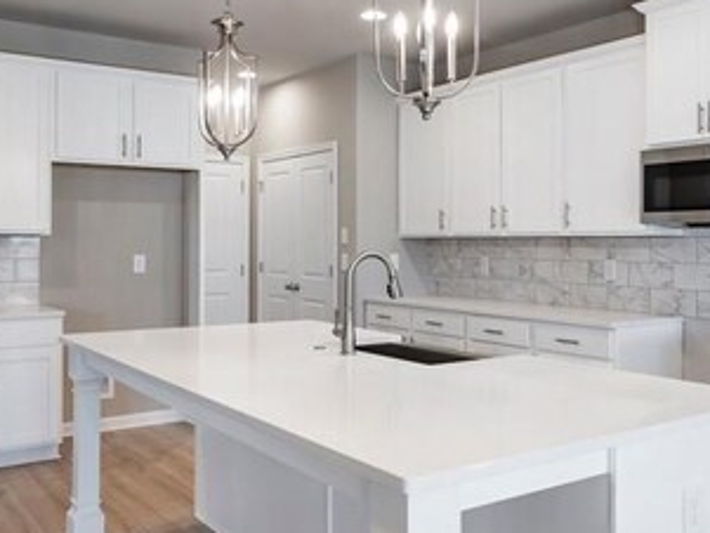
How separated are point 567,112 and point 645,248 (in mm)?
897

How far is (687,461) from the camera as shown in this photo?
190 centimetres

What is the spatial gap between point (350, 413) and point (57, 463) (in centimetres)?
336

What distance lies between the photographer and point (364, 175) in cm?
565

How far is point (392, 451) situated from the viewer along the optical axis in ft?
5.22

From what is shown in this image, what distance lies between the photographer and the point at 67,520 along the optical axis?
3509mm

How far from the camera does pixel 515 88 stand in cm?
487

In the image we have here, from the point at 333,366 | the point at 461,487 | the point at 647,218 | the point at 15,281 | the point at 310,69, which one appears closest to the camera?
the point at 461,487

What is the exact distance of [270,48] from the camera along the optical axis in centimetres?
547

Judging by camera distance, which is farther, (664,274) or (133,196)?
(133,196)

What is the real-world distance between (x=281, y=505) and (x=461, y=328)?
210 centimetres

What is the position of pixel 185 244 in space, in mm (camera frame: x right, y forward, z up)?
(-1206, 5750, 166)

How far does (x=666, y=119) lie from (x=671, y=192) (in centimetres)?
36

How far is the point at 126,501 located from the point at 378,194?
2.72 meters

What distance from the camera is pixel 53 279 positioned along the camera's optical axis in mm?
5322

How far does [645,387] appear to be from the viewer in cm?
221

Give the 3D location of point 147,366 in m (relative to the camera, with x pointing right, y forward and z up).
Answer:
(-0.67, 2.62, -0.32)

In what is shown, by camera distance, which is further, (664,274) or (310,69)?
(310,69)

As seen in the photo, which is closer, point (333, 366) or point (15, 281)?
point (333, 366)

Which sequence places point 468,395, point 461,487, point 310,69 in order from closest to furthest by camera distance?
1. point 461,487
2. point 468,395
3. point 310,69

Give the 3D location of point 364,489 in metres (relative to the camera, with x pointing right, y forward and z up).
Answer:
(0.02, 1.60, -0.44)

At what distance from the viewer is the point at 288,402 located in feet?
6.73

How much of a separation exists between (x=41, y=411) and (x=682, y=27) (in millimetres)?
4005
